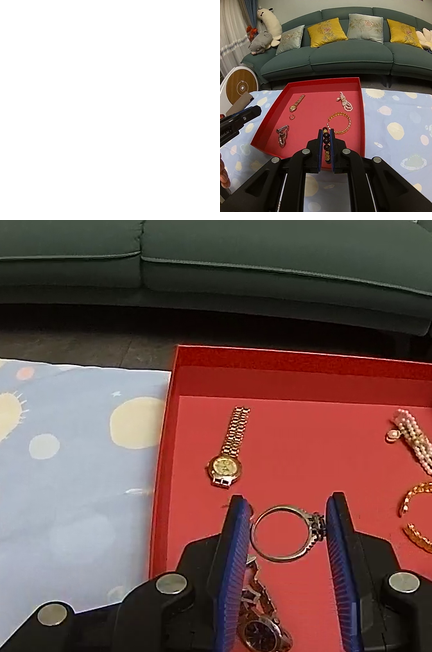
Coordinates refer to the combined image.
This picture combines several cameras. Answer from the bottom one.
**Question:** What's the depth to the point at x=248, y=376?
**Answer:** The depth is 0.308 m.

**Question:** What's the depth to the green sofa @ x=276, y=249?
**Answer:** The depth is 0.723 m.

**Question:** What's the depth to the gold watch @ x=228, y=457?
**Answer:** The depth is 0.272 m.

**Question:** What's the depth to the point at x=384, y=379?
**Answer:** The depth is 0.308 m.

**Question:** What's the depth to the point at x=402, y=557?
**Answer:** The depth is 0.227 m.

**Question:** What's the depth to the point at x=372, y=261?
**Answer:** The depth is 0.720 m.

